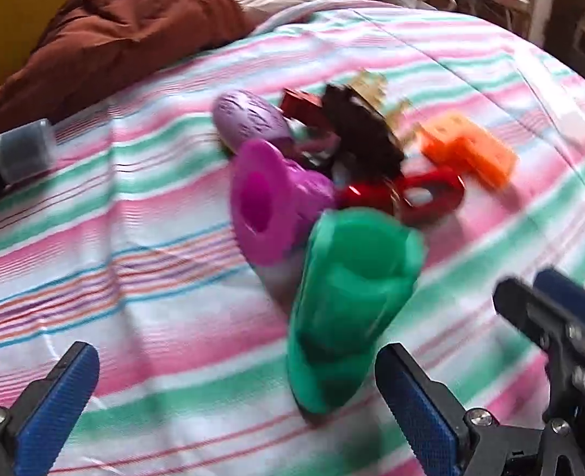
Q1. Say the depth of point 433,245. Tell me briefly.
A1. Roughly 16.5 centimeters from the viewpoint.

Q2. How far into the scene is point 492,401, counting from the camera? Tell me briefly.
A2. Close to 11.4 centimeters.

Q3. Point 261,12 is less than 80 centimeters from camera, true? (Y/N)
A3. Y

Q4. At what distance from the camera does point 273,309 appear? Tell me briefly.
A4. Somewhere near 14.5 centimeters.

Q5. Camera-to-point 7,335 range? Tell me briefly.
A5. About 12.7 centimeters.

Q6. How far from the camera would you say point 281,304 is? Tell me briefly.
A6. Roughly 14.7 centimeters.

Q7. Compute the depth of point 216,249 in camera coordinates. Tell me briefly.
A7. Maybe 16.4 centimeters.

